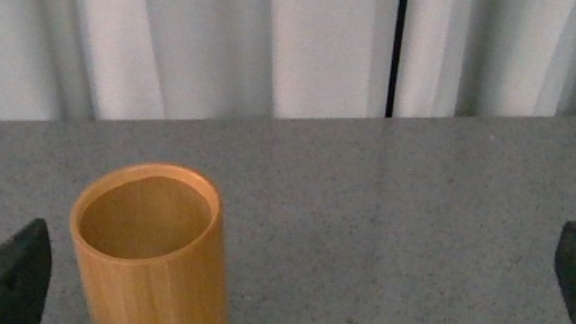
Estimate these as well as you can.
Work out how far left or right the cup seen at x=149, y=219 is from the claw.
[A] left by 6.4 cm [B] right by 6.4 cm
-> [A]
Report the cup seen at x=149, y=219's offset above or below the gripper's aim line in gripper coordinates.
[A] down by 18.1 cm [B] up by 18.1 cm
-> [A]
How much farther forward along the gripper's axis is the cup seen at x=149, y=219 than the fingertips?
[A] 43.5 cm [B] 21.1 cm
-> [B]
